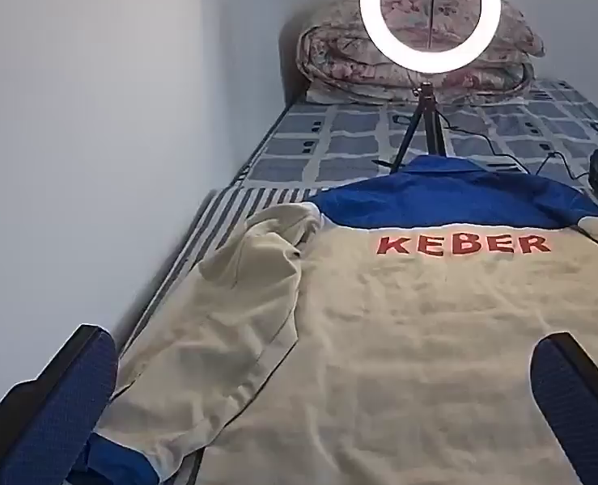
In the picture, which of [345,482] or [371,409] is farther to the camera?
[371,409]

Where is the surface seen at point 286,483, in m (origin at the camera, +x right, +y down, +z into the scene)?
(-0.013, 0.211, 0.398)

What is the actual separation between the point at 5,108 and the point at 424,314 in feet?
1.64

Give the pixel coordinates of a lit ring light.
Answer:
(430, 1)

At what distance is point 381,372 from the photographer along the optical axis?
0.51m

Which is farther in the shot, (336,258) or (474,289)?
(336,258)

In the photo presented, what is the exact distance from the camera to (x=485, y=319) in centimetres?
55.1

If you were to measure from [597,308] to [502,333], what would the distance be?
0.14 metres

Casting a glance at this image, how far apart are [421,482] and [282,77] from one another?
1.23 m

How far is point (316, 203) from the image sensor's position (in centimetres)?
77.9

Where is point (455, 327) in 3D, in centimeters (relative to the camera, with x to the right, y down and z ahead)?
(17.8, 10.0, 54.7)

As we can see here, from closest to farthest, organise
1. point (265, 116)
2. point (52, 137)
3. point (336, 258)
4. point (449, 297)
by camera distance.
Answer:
point (52, 137)
point (449, 297)
point (336, 258)
point (265, 116)

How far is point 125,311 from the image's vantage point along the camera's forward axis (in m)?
0.63

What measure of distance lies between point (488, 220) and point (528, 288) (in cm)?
19.2

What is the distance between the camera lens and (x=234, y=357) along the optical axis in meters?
0.52

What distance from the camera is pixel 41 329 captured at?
0.46 m

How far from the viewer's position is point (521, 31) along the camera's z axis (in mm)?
1205

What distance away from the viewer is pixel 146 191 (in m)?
0.67
